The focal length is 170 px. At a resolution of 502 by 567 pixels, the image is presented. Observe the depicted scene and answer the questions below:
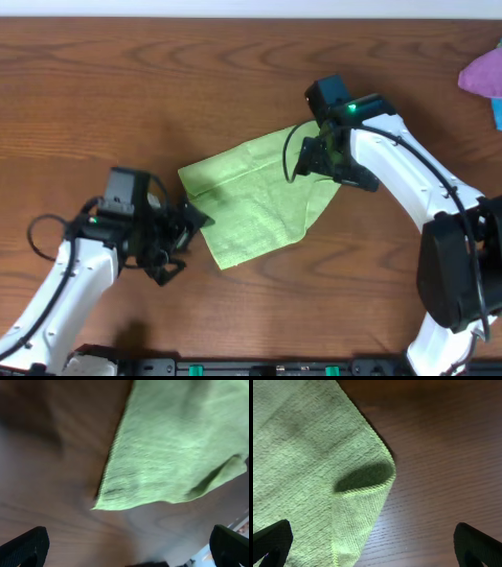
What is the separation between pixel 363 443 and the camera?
0.475ft

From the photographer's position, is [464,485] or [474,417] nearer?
[474,417]

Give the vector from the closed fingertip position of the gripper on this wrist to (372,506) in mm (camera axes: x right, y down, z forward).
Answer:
(-1, -3, 66)

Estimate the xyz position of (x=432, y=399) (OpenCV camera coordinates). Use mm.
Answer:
(45, -61, 138)

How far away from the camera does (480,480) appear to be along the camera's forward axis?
165 millimetres

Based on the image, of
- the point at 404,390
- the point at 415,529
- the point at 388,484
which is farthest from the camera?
the point at 415,529

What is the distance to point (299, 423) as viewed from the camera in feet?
0.445

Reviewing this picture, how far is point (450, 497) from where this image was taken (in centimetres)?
16.9

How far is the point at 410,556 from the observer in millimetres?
190

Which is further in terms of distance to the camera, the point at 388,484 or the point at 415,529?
the point at 415,529

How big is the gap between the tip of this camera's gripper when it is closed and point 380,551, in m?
0.103

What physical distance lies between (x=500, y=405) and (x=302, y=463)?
17.7cm

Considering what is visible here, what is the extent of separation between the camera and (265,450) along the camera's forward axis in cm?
14.0

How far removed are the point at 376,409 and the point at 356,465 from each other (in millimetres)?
50

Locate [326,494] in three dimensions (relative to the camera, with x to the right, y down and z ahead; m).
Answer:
(-0.047, 0.020, 0.156)

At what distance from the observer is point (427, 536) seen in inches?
7.18

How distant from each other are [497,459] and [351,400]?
0.143 metres

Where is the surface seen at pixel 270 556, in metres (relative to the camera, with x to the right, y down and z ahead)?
(-0.053, 0.040, 0.080)

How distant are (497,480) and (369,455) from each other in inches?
4.96

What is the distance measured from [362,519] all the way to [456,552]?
0.298 ft

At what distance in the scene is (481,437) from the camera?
0.497ft

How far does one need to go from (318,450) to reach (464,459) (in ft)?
0.435

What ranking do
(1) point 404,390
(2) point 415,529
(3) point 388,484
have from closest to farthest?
(1) point 404,390 → (3) point 388,484 → (2) point 415,529

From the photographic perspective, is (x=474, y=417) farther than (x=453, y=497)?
No

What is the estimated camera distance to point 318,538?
0.554 ft

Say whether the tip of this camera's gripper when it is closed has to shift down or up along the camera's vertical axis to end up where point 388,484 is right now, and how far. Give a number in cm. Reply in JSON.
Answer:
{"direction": "up", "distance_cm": 2.4}

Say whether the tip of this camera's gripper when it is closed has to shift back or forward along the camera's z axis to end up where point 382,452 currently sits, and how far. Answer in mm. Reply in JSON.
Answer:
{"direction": "forward", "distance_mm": 53}
